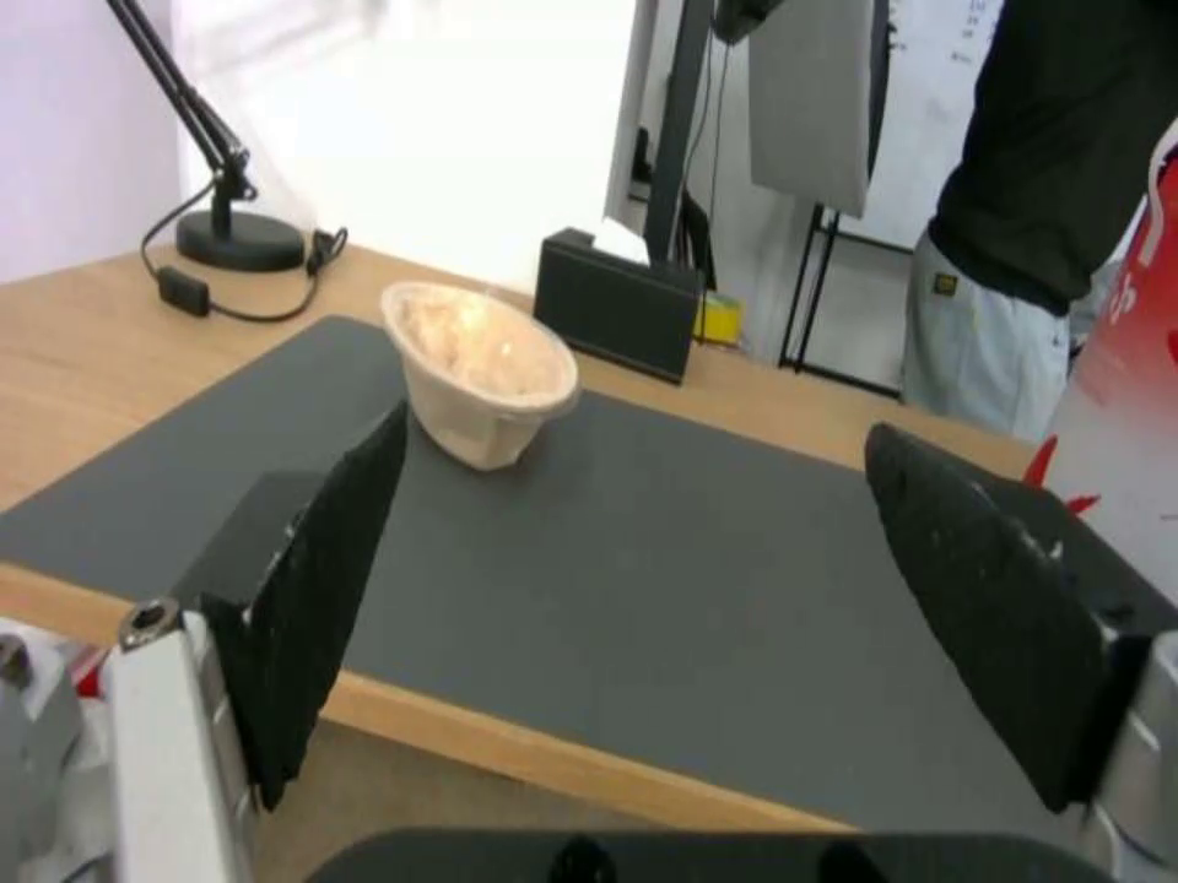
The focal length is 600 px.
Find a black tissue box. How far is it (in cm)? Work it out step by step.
Location: (619, 310)
Edge pixels: (539, 277), (692, 329)
Size in pixels = √((692 − 539)² + (329 − 277)²) = 162 px
True size ≈ 19.3 cm
Depth = focal length × true size / size in pixels = 600 × 19.3 / 162 = 71.5 cm
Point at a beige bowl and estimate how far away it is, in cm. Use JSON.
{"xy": [492, 409], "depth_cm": 41.2}
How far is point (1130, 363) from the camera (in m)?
0.47
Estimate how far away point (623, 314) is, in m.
0.73
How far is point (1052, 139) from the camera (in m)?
1.03
